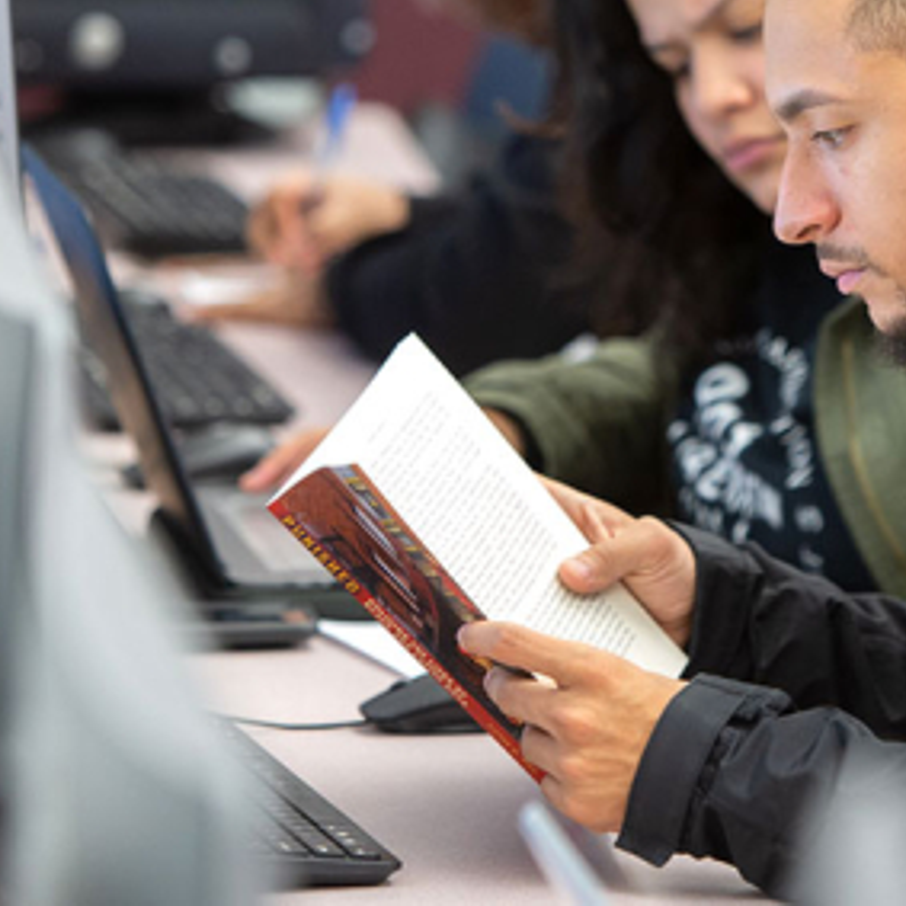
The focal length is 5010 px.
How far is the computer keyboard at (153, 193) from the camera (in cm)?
412.7
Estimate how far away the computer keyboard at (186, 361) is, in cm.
316.8
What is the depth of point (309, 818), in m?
2.25
